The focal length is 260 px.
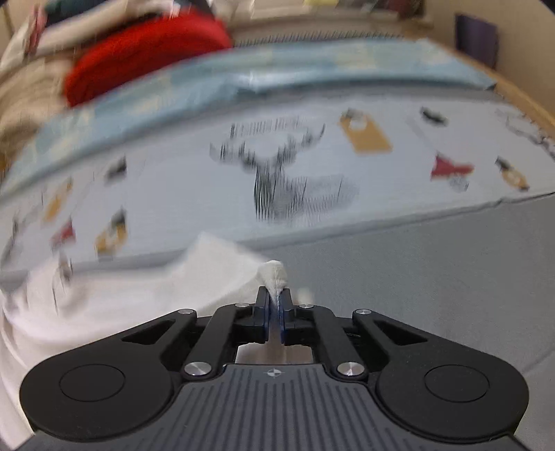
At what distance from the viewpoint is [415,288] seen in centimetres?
20.7

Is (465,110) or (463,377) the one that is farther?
(465,110)

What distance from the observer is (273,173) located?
33.6 centimetres

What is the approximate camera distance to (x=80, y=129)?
0.580 meters

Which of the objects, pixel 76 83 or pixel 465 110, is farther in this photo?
pixel 76 83

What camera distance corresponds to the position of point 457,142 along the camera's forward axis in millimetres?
335

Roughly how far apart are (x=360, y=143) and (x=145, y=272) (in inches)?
13.16

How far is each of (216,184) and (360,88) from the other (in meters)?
0.400

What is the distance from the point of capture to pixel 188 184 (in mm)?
350

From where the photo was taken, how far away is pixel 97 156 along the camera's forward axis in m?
0.492

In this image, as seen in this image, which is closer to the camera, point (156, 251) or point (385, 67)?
point (156, 251)

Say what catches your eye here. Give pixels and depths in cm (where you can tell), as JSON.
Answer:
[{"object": "white garment", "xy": [145, 294]}, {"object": "red pillow", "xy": [145, 51], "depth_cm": 53.0}, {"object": "purple box", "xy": [475, 39]}, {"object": "grey sheet", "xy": [433, 277], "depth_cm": 21.0}, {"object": "blue blanket", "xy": [311, 72], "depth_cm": 54.7}]

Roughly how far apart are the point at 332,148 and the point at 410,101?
26.1 cm

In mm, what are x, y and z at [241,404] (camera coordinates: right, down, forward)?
(-7, 36, 46)

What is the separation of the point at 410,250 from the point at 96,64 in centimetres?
89.6

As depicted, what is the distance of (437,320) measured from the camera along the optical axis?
18.4cm

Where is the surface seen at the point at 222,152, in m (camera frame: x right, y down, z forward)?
(-0.084, -0.128, 0.389)

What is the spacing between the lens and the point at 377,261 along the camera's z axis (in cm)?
23.2
